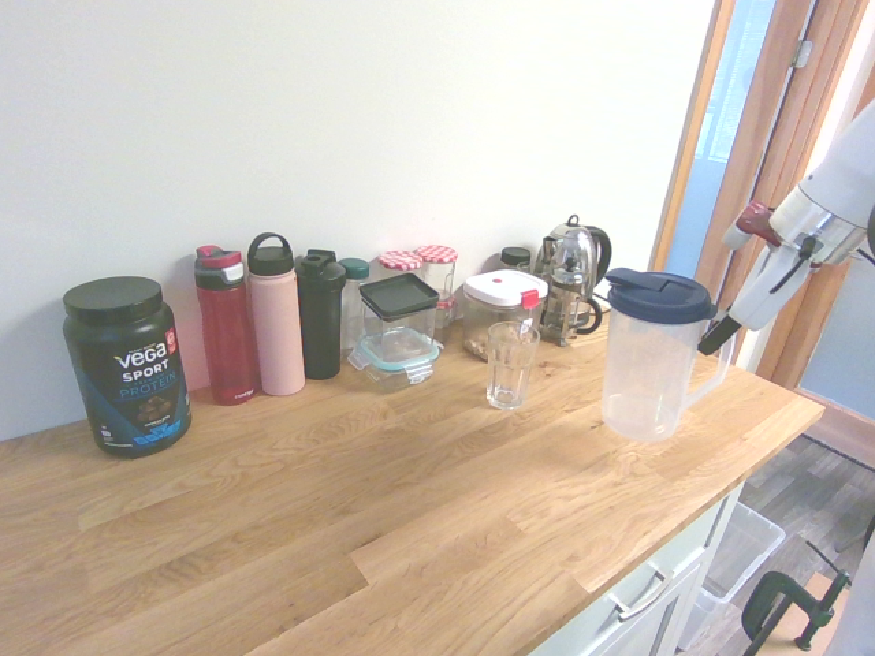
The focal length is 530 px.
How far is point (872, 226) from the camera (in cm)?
39.5
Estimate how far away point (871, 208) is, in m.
0.39
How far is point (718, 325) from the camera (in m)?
0.64
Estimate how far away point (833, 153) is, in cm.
50.9
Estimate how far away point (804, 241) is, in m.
0.53
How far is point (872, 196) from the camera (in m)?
0.39
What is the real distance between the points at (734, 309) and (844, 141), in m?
0.18
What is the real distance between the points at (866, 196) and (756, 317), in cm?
16.4
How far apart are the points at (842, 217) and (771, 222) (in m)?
0.16
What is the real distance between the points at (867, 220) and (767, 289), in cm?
13.0
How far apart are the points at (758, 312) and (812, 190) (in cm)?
12.8
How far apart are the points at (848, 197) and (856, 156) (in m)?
0.03
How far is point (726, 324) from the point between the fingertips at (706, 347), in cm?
5.5
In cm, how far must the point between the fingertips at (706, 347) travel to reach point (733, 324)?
6.0
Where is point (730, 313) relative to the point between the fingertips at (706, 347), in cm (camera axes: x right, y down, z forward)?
-4.0, -4.0, -12.9
